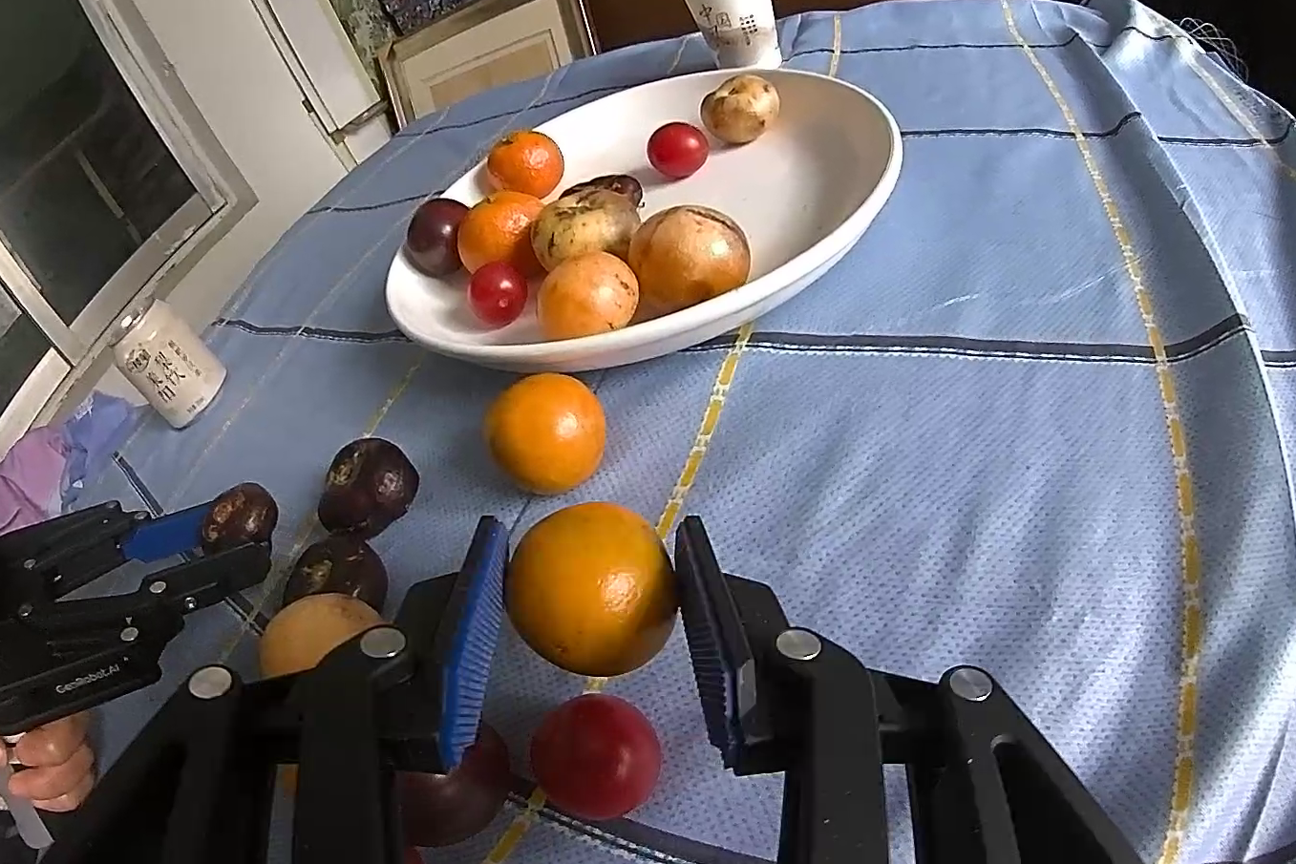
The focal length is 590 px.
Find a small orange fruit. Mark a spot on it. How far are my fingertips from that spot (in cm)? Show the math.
Where the fingertips would meet: pixel (598, 547), depth ≈ 12.9 cm
Small orange fruit: pixel (543, 429), depth ≈ 17.3 cm
Forward = object depth - fingertip depth = 17.3 - 12.9 = 4.4 cm
Right of the fingertips ≈ -1.6 cm
Down from the fingertips ≈ -2.4 cm
Distance = sqrt(forward^2 + right^2 + down^2) = sqrt(4.4^2 + (-1.6)^2 + (-2.4)^2) = 5.3 cm
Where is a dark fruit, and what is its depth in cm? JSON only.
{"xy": [369, 485], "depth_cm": 20.4}
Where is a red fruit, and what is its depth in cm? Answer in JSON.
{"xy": [597, 757], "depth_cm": 10.7}
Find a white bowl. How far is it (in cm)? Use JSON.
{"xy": [804, 188], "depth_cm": 25.5}
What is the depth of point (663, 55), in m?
0.51
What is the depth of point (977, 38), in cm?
32.8
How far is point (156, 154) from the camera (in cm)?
106.5
